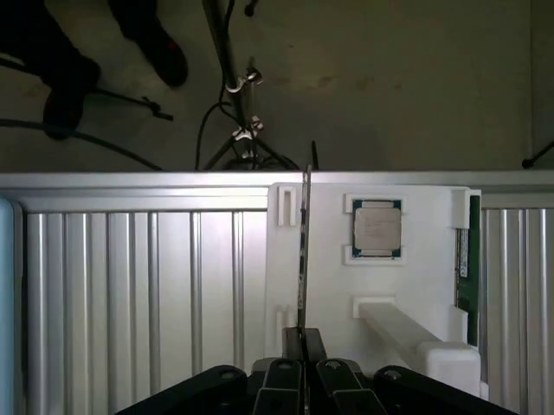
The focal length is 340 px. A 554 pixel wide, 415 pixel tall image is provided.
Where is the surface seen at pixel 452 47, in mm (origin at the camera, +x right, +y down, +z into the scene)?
(643, -601, 1231)

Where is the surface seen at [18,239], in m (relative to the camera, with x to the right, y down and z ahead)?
(-0.222, 0.024, 0.290)

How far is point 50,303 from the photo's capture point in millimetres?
311

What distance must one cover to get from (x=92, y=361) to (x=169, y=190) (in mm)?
174

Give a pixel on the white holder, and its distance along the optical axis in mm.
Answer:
(330, 276), 315 mm

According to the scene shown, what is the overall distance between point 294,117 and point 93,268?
0.986 metres

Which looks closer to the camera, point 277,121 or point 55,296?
point 55,296

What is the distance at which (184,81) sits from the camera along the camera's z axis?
1.187 m

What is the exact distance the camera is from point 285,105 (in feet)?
3.914

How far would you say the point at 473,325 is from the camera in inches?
11.67

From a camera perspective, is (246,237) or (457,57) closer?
(246,237)

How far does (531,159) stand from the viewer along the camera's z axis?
3.948 ft

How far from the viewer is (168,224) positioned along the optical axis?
1.044 ft

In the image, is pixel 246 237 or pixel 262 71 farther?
pixel 262 71

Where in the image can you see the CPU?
(376, 228)

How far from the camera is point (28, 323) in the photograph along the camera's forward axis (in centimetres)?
31.0

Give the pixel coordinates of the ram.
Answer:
(305, 252)

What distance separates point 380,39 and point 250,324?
122.5 centimetres

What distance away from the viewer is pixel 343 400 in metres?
0.084

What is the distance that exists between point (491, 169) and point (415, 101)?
0.364 metres
